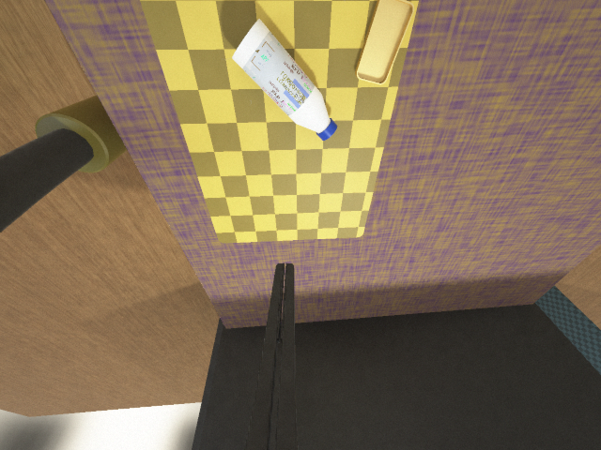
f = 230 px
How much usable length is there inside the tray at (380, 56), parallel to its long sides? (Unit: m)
0.08
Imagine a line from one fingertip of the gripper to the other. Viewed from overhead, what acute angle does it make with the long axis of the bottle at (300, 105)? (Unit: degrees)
46
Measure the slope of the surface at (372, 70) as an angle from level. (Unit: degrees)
0
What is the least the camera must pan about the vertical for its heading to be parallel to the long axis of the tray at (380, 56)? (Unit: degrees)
17
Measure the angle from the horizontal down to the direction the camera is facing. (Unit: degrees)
49
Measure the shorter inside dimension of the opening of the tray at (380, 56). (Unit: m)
0.04
